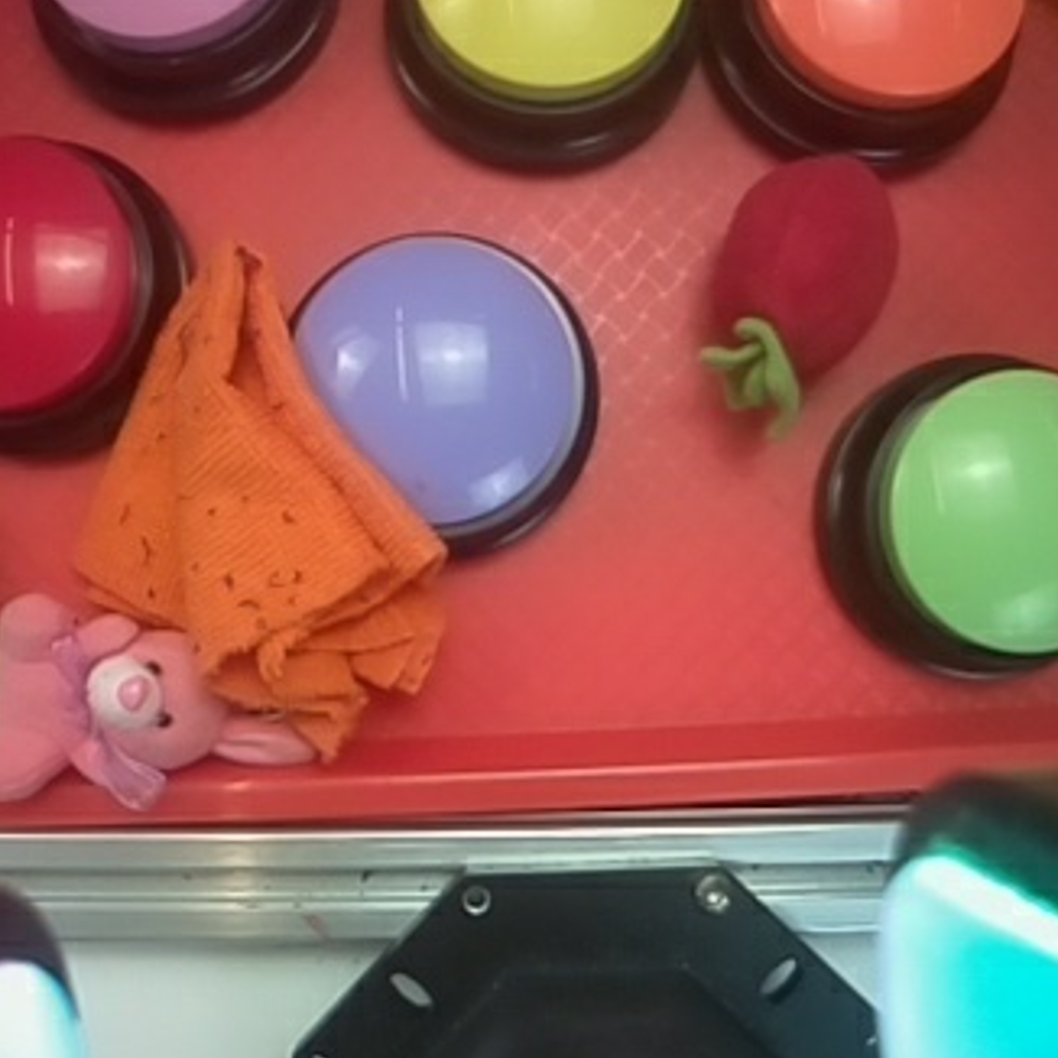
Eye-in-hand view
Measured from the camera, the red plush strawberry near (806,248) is 257 mm away.
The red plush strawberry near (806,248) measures 43 mm across.
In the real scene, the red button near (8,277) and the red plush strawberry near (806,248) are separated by 198 mm, point to point.
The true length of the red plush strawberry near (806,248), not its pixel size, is 62 mm.
